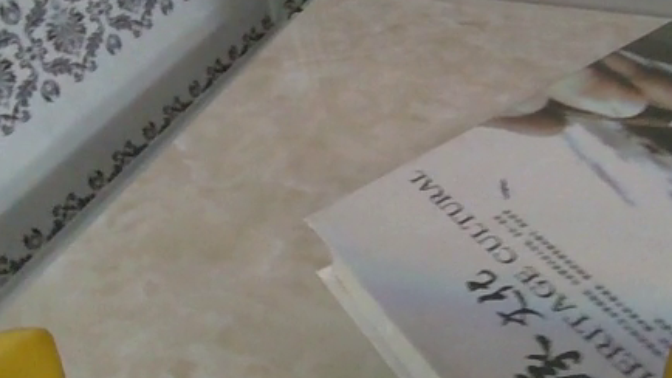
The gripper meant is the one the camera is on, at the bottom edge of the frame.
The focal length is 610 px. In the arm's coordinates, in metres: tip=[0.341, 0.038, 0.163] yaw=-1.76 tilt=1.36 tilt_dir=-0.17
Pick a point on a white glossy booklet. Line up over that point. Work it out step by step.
White glossy booklet: at (613, 279)
Where the gripper would land: below the picture
Gap right in the picture ≈ 0.090 m
Gap up in the picture ≈ 0.101 m
Picture right, in the arm's axes = (cos(yaw), sin(yaw)) = (cos(-1.76), sin(-1.76)) = (-0.188, -0.982)
Picture up, in the arm's axes = (-sin(yaw), cos(yaw)) = (0.982, -0.188)
Move = gap right × picture right + gap up × picture up = 0.090 × (-0.188, -0.982) + 0.101 × (0.982, -0.188) = (0.082, -0.107) m
New position = tip + move = (0.341, 0.038) + (0.082, -0.107) = (0.423, -0.069) m
Length of the move = √(0.082² + (-0.107)²) = 0.135 m
Already lined up (within 0.02 m)? 0.135 ≥ 0.02, so no
